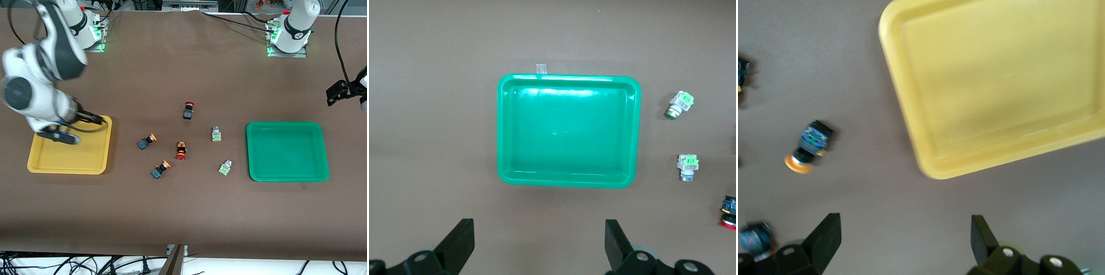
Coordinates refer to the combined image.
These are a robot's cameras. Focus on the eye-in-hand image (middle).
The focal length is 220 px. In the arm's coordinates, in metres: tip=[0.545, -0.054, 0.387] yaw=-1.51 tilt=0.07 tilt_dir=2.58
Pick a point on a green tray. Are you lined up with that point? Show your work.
Green tray: at (567, 137)
Where the gripper would land: (556, 141)
Error right in the picture: about 0.026 m
Error up in the picture: about 0.008 m
Picture right, in the arm's axes = (cos(yaw), sin(yaw)) = (cos(-1.51), sin(-1.51)) = (0.061, -0.998)
Picture up, in the arm's axes = (-sin(yaw), cos(yaw)) = (0.998, 0.061)
Move = error right * picture right + error up * picture up = 0.026 * (0.061, -0.998) + 0.008 * (0.998, 0.061) = (0.010, -0.025) m
Goal = tip + move = (0.545, -0.054) + (0.010, -0.025) = (0.555, -0.079) m
Distance to move = sqrt(0.010^2 + (-0.025)^2) = 0.027 m
Lined up (within 0.02 m)? 0.027 >= 0.02, so no
